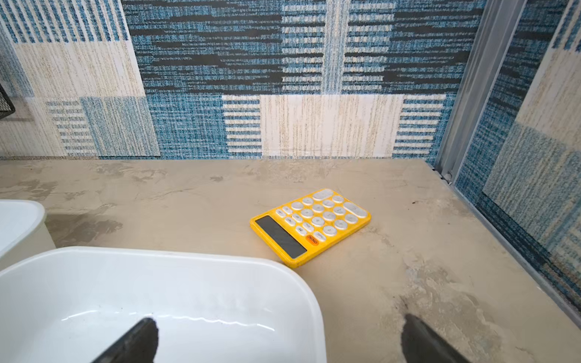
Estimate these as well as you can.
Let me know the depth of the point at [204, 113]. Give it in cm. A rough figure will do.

Approx. 47 cm.

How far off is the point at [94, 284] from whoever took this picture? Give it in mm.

Approx. 205 mm.

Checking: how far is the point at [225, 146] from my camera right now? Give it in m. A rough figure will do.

Approx. 0.50 m.

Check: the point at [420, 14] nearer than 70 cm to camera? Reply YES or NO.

YES.

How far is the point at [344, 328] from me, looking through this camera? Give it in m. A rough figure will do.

Approx. 0.21 m.

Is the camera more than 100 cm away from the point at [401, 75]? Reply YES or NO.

NO.

